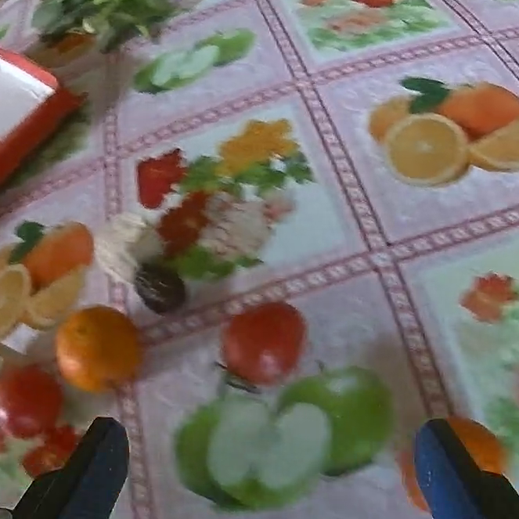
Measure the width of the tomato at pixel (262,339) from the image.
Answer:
It's about 3 centimetres across.
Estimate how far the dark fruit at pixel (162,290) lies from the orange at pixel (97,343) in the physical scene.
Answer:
4 centimetres or so.
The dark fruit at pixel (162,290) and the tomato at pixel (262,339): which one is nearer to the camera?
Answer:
The tomato is nearer the lens.
